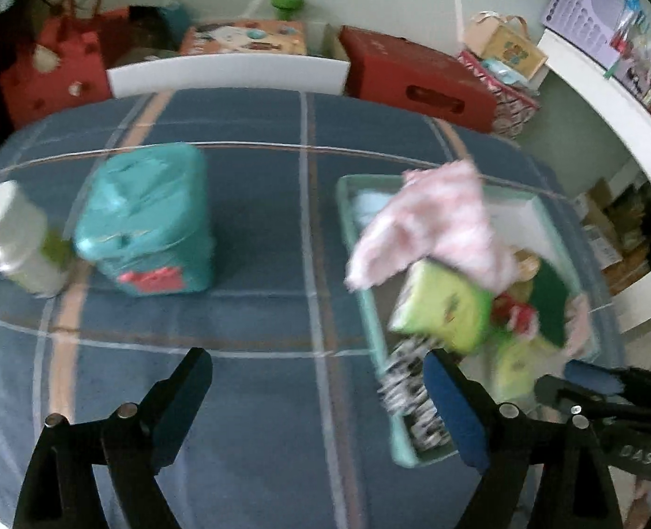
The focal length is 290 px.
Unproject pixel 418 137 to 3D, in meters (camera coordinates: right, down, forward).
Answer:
(0.132, -0.180, 0.367)

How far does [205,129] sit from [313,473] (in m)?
0.351

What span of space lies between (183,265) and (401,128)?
34.9cm

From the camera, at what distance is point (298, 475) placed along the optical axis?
0.152m

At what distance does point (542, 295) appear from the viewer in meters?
0.231

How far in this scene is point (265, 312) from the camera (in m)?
0.204

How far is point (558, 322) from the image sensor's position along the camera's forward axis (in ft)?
0.730

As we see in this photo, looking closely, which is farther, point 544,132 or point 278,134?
point 544,132

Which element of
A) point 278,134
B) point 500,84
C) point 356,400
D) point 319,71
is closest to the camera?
point 356,400

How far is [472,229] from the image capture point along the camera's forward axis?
184 mm

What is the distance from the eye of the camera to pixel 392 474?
0.530 ft

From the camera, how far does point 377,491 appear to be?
15.3 cm

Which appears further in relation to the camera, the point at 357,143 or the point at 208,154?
the point at 357,143

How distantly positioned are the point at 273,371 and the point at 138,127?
32.9 cm

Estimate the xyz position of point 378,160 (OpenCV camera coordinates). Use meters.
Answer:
(0.062, -0.120, 0.315)

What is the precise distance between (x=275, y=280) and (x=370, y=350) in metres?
0.089

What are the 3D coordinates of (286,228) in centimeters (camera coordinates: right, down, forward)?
(-3.3, -3.0, 24.3)

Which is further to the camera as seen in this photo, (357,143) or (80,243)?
(357,143)

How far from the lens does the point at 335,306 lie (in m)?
0.217

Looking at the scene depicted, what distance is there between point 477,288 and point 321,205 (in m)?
0.154

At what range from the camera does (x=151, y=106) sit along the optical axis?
302 mm

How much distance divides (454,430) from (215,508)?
6.43 inches

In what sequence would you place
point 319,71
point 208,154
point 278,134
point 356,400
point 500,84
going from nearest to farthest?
point 356,400 < point 208,154 < point 278,134 < point 319,71 < point 500,84
